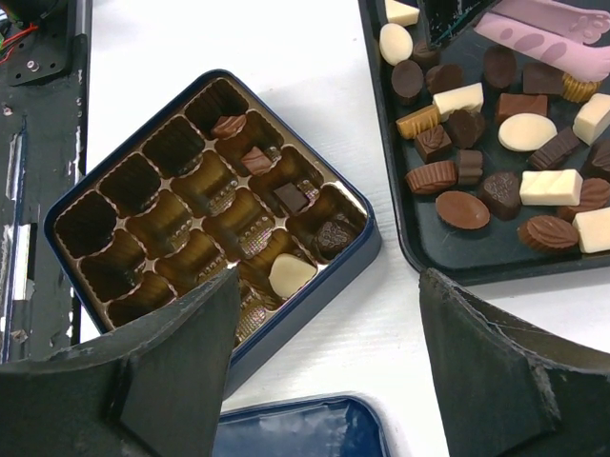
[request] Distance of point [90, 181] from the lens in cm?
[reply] Depth: 32.2 cm.
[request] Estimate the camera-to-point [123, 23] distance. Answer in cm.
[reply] I'd estimate 44.7 cm.
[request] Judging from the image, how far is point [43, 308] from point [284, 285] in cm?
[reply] Around 22.0 cm, point to point.
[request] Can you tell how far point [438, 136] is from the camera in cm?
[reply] 29.8 cm.
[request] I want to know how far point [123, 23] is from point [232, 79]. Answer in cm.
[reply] Looks like 21.4 cm.
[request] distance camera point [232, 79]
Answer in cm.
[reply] Close to 31.9 cm.
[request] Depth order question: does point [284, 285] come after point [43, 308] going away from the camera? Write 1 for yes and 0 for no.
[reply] 0
